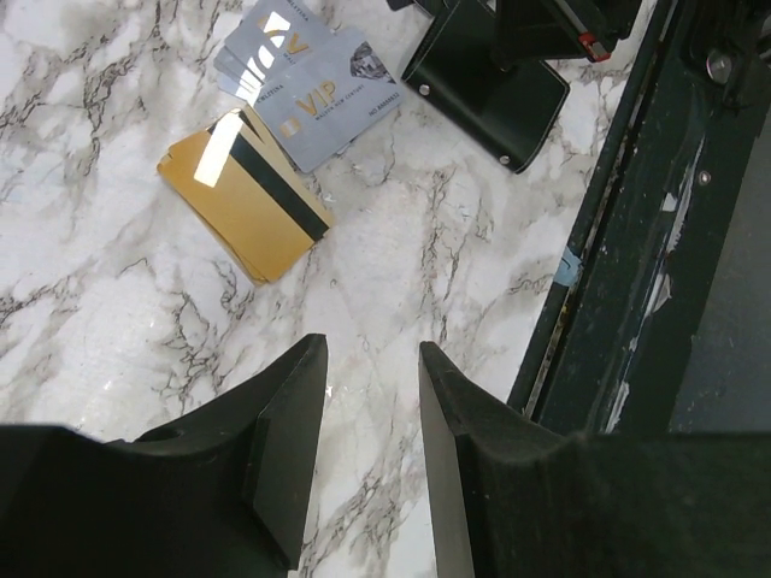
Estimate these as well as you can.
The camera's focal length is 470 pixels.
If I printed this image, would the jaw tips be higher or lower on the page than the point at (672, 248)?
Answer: lower
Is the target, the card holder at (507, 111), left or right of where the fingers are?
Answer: right
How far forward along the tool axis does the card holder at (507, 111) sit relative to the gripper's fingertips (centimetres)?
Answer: 21.8 centimetres
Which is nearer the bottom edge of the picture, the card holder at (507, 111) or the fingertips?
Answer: the fingertips
